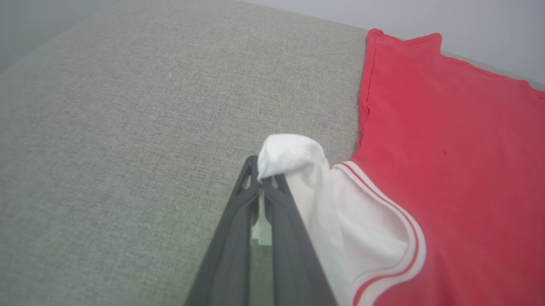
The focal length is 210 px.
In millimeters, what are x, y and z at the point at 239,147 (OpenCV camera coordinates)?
(-25, 1, 163)

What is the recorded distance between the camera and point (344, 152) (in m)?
0.17

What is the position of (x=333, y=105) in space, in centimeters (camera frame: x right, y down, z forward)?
(5.9, -3.9, 19.9)

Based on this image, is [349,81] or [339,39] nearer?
[349,81]

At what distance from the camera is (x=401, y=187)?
15.6 centimetres

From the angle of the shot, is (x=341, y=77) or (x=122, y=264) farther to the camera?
(x=341, y=77)

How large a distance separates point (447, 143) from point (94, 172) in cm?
29.2

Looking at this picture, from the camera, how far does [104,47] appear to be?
0.732ft

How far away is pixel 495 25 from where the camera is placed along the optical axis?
42.7cm

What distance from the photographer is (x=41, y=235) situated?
0.390ft

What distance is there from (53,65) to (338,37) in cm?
34.0

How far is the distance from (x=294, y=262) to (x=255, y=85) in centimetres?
17.5

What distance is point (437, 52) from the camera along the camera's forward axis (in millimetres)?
306

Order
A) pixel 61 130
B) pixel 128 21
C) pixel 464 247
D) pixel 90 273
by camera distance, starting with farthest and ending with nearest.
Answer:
pixel 128 21 → pixel 61 130 → pixel 464 247 → pixel 90 273

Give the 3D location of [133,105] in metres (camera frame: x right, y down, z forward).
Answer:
(-0.119, -0.036, 0.177)

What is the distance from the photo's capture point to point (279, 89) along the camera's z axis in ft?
0.67

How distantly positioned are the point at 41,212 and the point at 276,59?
0.24 meters

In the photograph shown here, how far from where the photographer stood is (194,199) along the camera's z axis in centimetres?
14.0

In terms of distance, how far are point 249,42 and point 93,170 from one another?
20.5cm

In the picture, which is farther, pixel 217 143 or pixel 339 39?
pixel 339 39

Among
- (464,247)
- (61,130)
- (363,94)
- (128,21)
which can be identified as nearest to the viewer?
(464,247)

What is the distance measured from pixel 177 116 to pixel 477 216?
0.25 metres

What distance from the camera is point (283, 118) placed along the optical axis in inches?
7.22
